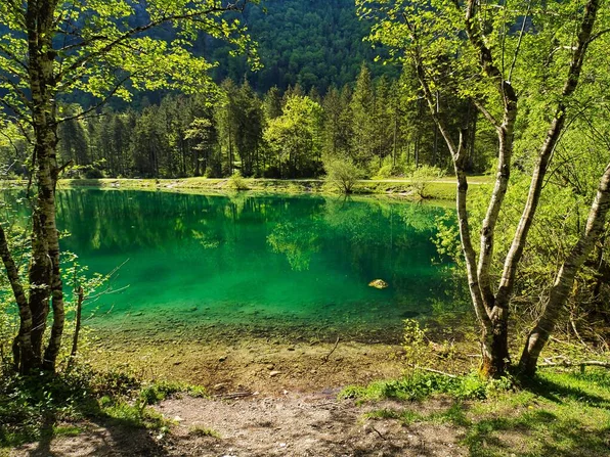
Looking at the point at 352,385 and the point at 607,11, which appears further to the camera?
the point at 352,385

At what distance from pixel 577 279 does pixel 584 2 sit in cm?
919

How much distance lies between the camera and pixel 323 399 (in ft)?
30.6

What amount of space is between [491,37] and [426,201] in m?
47.0

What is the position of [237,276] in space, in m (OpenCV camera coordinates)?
(-4.32, 3.11, 22.84)

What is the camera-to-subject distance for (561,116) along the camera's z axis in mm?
6233

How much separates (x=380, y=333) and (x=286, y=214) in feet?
112

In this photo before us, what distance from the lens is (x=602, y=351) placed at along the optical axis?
967 centimetres

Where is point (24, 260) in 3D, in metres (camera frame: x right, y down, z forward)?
(-6.81, 0.77, 8.60)

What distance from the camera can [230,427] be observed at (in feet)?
23.0

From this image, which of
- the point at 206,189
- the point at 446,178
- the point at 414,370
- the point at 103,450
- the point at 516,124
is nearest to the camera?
the point at 103,450

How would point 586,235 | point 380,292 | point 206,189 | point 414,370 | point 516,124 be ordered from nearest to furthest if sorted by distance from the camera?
point 586,235, point 414,370, point 516,124, point 380,292, point 206,189

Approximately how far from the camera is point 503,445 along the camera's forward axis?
5.35 meters

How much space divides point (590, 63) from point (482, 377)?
304 inches

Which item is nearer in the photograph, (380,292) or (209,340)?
(209,340)

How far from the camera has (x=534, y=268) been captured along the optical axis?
12.5 meters

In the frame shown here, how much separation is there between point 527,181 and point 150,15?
1310 centimetres

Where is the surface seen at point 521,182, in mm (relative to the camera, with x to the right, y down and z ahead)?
(8150, -1731, 13305)

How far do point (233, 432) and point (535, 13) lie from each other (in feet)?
30.7

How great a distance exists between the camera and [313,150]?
77.7 metres

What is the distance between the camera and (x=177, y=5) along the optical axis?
6.83 m

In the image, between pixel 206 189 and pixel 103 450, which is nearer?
pixel 103 450

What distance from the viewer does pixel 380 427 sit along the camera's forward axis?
20.8 ft
